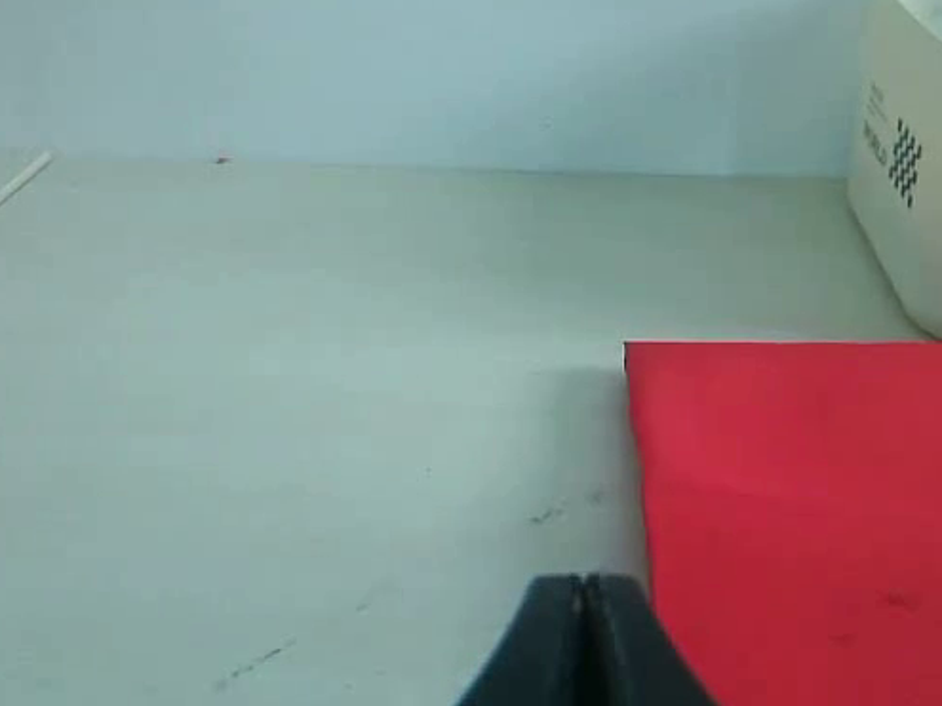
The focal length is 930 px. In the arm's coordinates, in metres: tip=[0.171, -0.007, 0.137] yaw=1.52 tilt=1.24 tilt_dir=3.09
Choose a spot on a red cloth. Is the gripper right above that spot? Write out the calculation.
Red cloth: pixel (908, 579)
Where the gripper would land: below the image
Error right in the image ~ 0.121 m
Error up in the image ~ 0.151 m
Image right, in the arm's axes = (cos(yaw), sin(yaw)) = (cos(1.52), sin(1.52)) = (0.051, 0.999)
Image up, in the arm's axes = (-sin(yaw), cos(yaw)) = (-0.999, 0.051)
Move = error right * image right + error up * image up = 0.121 * (0.051, 0.999) + 0.151 * (-0.999, 0.051) = (-0.145, 0.129) m
New position = tip + move = (0.171, -0.007) + (-0.145, 0.129) = (0.026, 0.122) m
Distance to move = sqrt((-0.145)**2 + 0.129**2) = 0.194 m
Lined up (within 0.02 m)? 0.194 >= 0.02, so no
